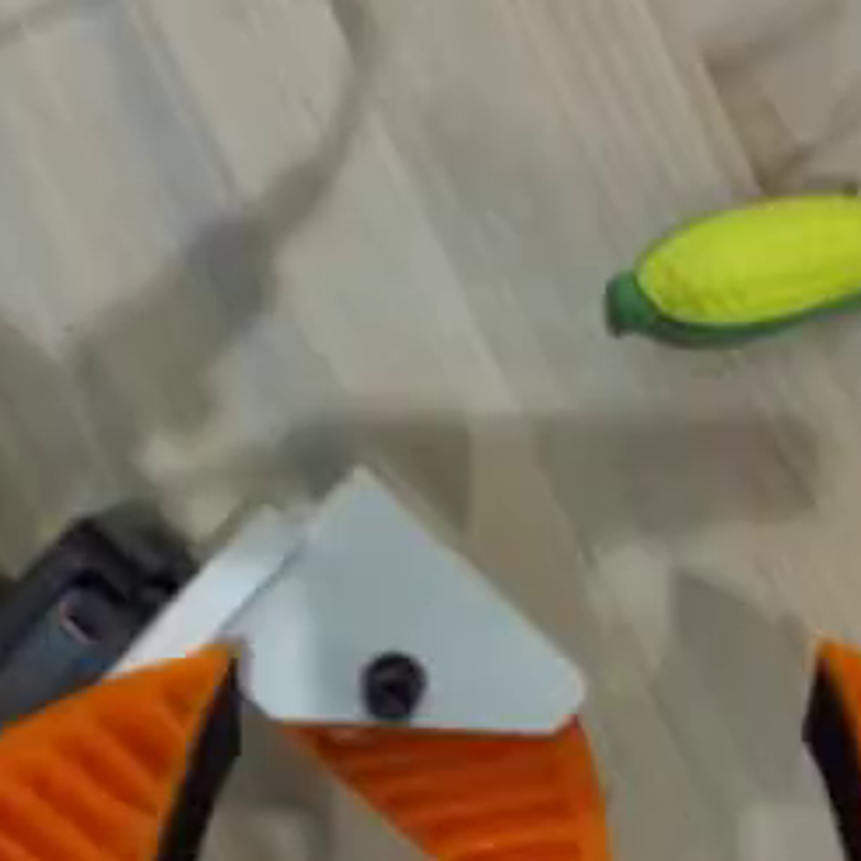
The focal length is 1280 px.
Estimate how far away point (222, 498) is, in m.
0.382
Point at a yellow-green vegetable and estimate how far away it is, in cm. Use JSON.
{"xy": [768, 271], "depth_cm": 34.8}
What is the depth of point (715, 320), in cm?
35.0
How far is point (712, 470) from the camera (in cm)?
38.7
